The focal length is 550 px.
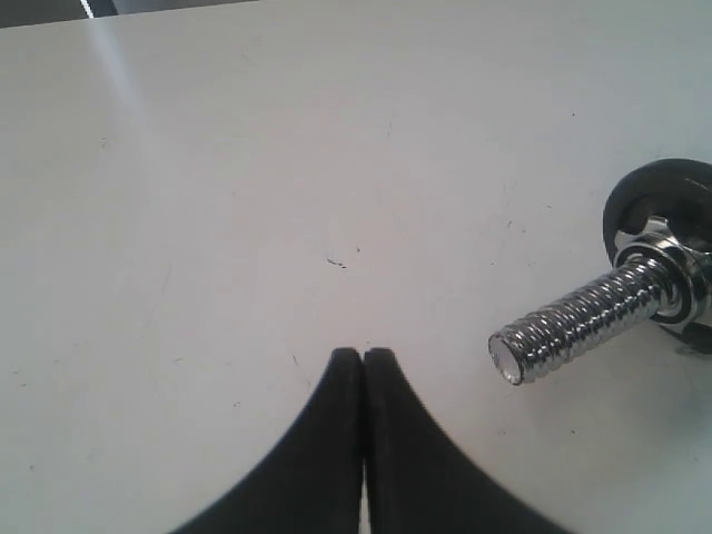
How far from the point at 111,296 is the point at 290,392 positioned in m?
0.132

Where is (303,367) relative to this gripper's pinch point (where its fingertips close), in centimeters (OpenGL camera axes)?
(-2.6, -2.9, -14.5)

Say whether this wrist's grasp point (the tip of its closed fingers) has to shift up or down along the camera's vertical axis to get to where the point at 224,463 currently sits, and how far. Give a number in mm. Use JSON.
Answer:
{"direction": "down", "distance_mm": 62}

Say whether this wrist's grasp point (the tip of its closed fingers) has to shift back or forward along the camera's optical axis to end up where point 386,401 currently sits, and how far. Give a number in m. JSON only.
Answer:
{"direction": "back", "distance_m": 0.027}

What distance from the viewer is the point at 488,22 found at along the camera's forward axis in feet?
1.845

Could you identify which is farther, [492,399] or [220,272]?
[220,272]

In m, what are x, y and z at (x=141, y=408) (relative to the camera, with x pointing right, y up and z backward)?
(-0.099, -0.078, -0.258)

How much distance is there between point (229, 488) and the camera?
8.89 inches

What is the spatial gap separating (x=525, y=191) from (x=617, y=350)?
125mm

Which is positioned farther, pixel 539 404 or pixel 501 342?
pixel 539 404

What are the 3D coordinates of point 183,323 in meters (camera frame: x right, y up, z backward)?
(-0.092, -0.044, -0.296)

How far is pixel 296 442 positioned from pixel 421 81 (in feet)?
1.445

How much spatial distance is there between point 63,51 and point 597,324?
64.8 centimetres

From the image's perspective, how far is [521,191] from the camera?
0.347m

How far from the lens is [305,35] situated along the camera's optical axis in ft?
1.955

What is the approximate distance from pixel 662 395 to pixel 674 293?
5.1 cm

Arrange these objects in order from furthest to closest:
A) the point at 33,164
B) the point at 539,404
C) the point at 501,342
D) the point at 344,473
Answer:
the point at 33,164 > the point at 539,404 > the point at 501,342 > the point at 344,473

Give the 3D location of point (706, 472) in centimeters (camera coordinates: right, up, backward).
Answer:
(13.4, -8.7, -21.0)

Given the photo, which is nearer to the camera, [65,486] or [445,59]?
[65,486]

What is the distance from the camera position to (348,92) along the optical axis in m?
0.481

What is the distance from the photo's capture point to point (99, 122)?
48.6 centimetres

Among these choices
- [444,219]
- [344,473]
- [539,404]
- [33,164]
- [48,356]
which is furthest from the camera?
[33,164]

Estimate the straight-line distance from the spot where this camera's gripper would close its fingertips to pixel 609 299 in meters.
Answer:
0.130

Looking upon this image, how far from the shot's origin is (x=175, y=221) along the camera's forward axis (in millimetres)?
365

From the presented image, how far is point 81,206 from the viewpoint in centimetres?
39.0

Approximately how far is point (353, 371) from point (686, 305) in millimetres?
166

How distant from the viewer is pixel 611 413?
0.231 m
